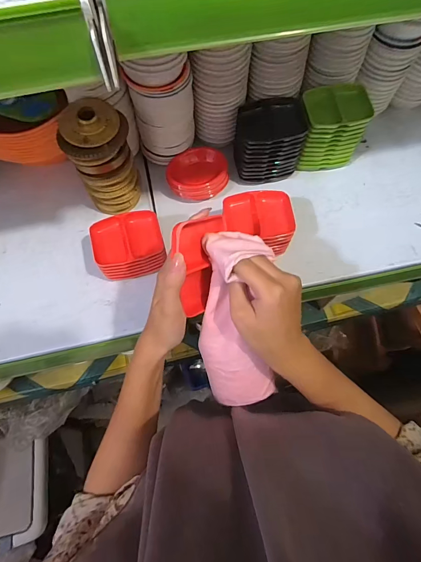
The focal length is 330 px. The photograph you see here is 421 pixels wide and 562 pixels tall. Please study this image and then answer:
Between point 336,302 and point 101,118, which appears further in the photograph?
point 336,302

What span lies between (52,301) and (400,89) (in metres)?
0.69

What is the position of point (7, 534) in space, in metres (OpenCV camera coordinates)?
(-0.419, 0.522, 0.677)

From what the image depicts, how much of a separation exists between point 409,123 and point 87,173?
592mm

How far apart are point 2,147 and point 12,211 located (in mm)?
99

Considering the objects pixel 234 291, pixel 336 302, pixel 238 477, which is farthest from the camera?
pixel 336 302

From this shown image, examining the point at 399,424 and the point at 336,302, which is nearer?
the point at 399,424

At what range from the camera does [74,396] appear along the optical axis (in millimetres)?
700

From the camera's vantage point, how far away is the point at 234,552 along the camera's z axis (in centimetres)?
19.7

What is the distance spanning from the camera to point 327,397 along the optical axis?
355mm

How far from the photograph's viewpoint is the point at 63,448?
82.5 cm

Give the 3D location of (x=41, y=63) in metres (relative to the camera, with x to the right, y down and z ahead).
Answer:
(-0.107, -0.138, 0.208)

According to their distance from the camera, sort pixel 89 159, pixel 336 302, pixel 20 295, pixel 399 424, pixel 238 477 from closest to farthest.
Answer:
pixel 238 477
pixel 399 424
pixel 89 159
pixel 20 295
pixel 336 302

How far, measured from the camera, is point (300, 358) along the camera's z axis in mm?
338

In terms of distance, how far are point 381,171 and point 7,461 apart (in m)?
0.97

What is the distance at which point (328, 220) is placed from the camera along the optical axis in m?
0.55

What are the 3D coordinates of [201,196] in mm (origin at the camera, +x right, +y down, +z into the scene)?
(-15, -145, 564)

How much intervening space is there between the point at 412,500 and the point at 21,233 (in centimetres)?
58.9

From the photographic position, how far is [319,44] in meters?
0.49

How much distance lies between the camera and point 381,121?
60.6 centimetres

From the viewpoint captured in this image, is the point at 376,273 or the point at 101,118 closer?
the point at 101,118

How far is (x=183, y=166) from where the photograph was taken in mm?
525

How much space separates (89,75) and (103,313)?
340 mm
